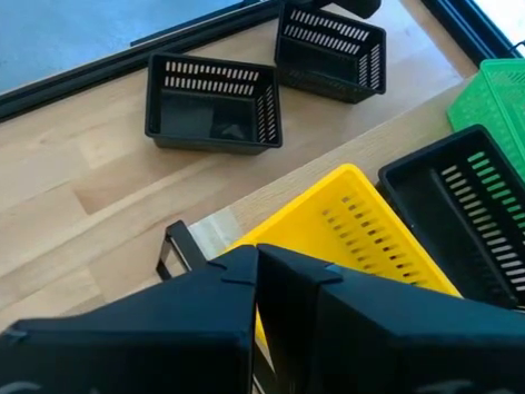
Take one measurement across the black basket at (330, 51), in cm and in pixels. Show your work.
Actual size: about 15.7 cm
Edge pixels: (277, 42), (385, 69)
Apparent size = sqrt((385 - 277)^2 + (69 - 42)^2) = 111 px
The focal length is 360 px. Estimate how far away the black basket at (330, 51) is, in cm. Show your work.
Depth = focal length * actual size / apparent size = 360 * 15.7 / 111 = 50.9 cm
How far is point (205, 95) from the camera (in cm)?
47.7
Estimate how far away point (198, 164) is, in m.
0.446
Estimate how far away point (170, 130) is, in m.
0.451
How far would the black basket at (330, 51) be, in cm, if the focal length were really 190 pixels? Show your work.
Depth = focal length * actual size / apparent size = 190 * 15.7 / 111 = 26.9 cm
